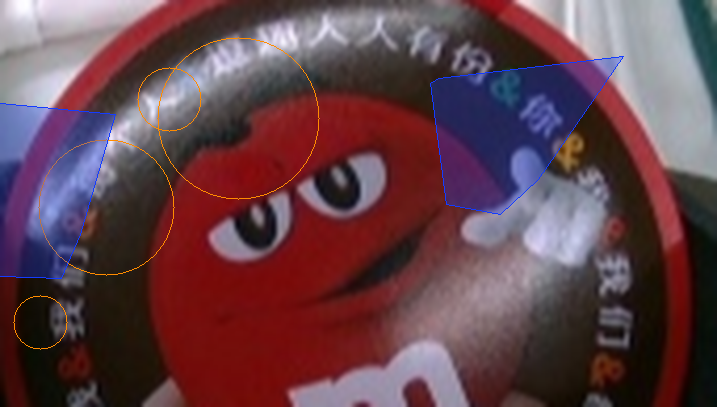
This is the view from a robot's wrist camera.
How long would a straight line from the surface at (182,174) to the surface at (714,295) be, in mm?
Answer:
49 mm
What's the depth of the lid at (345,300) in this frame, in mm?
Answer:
72 mm
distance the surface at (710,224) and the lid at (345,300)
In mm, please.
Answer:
37 mm
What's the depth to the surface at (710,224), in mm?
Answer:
87 mm
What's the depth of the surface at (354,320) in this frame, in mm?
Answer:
72 mm
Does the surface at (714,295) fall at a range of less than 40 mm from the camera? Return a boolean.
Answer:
false
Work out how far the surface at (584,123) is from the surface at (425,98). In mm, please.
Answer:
13 mm
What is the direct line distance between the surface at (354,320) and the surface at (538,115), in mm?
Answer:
22 mm
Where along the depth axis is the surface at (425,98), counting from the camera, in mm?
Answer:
74 mm
